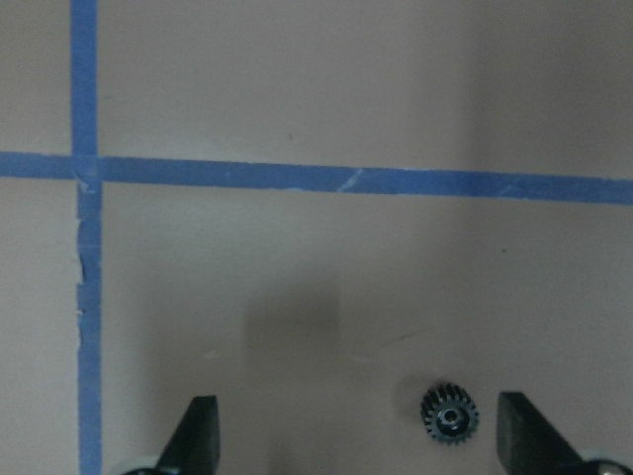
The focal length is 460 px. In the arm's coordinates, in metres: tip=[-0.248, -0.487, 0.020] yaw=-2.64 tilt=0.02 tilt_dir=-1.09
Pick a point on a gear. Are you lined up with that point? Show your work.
Gear: pixel (450, 415)
Going straight down, the gripper lands at: (349, 371)
Offset right in the picture ~ 0.041 m
Offset up in the picture ~ -0.018 m
Picture right, in the arm's axes = (cos(yaw), sin(yaw)) = (cos(-2.64), sin(-2.64)) = (-0.877, -0.481)
Picture up, in the arm's axes = (-sin(yaw), cos(yaw)) = (0.481, -0.877)
Move = offset right * picture right + offset up * picture up = 0.041 * (-0.877, -0.481) + (-0.018) * (0.481, -0.877) = (-0.045, -0.004) m
New position = tip + move = (-0.248, -0.487) + (-0.045, -0.004) = (-0.293, -0.491) m
Length of the move = sqrt((-0.045)**2 + (-0.004)**2) = 0.045 m
Lined up (within 0.02 m)? 0.045 >= 0.02, so no
